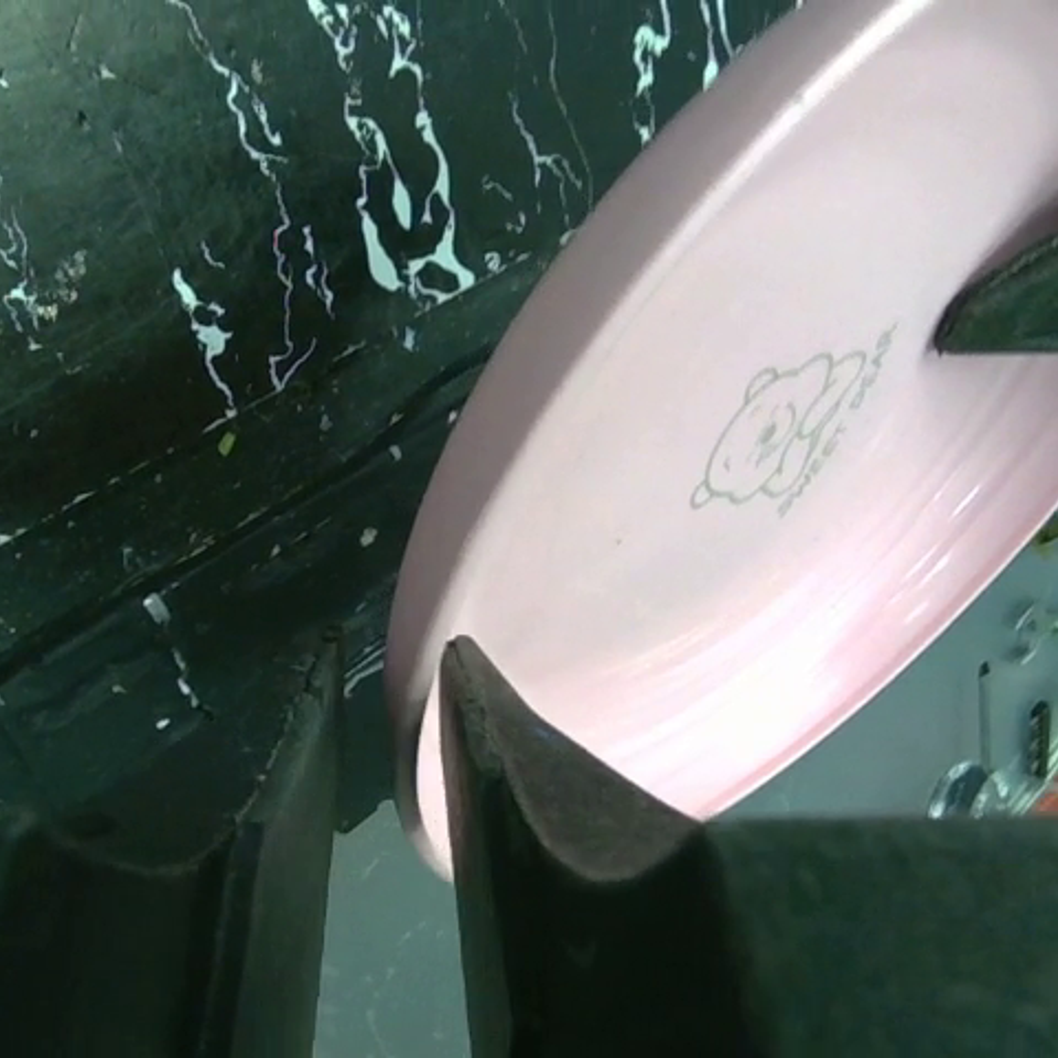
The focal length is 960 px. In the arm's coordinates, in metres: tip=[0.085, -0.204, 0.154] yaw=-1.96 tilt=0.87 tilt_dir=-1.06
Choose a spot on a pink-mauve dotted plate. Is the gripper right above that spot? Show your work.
Pink-mauve dotted plate: at (746, 486)
Where the gripper would land: (78, 503)
Offset right in the picture ~ 0.076 m
Offset up in the picture ~ 0.019 m
Picture right, in the arm's axes = (cos(yaw), sin(yaw)) = (cos(-1.96), sin(-1.96)) = (-0.379, -0.925)
Picture up, in the arm's axes = (-sin(yaw), cos(yaw)) = (0.925, -0.379)
Move = offset right * picture right + offset up * picture up = 0.076 * (-0.379, -0.925) + 0.019 * (0.925, -0.379) = (-0.011, -0.078) m
Target = tip + move = (0.085, -0.204) + (-0.011, -0.078) = (0.074, -0.282) m
Distance to move = sqrt((-0.011)**2 + (-0.078)**2) = 0.079 m
Lined up (within 0.02 m)? 0.079 >= 0.02, so no
